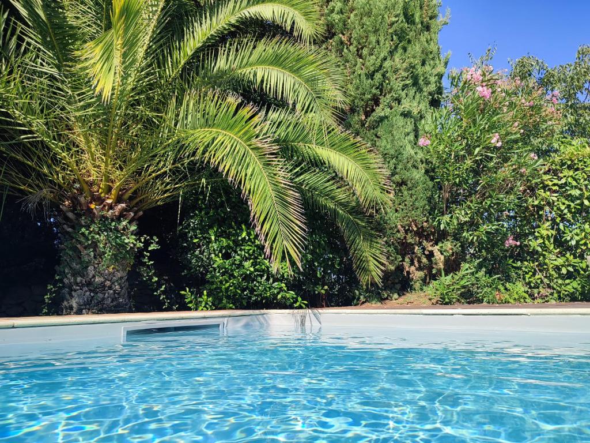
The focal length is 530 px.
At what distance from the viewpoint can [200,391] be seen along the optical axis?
3783 millimetres

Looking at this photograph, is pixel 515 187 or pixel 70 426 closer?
pixel 70 426

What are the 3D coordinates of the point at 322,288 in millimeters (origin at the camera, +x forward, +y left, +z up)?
(8711, -461, -1098)

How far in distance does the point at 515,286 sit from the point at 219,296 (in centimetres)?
476

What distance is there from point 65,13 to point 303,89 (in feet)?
10.3

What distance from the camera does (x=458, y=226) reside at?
8.74 meters

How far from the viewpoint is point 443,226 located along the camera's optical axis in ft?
28.5

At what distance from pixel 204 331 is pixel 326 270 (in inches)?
96.9

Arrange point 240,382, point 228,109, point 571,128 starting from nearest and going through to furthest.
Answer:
point 240,382 < point 228,109 < point 571,128

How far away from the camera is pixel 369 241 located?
27.8ft

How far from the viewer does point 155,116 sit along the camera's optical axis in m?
7.21

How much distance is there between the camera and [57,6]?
625 centimetres

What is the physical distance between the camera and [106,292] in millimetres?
7246

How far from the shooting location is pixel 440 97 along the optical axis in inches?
382

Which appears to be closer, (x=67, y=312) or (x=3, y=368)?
(x=3, y=368)

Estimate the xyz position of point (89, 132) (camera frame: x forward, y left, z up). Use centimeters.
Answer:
(668, 261, 112)

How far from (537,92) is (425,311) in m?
5.03

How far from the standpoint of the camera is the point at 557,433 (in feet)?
9.16

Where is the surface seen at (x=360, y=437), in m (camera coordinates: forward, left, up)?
(2.78, -0.35, -1.13)

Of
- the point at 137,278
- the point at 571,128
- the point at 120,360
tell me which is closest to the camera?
the point at 120,360

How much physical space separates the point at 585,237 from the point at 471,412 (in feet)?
20.7

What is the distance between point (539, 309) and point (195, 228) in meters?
4.90
